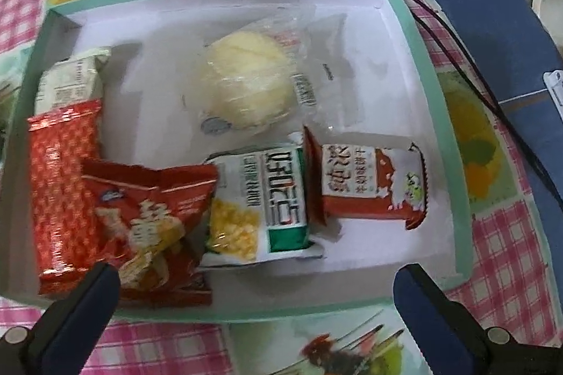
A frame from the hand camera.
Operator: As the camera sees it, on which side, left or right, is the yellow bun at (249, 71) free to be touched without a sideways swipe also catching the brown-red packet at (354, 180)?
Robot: left
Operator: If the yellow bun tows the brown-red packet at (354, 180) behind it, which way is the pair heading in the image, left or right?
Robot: left
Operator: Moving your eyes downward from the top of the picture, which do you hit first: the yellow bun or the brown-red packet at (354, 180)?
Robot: the yellow bun
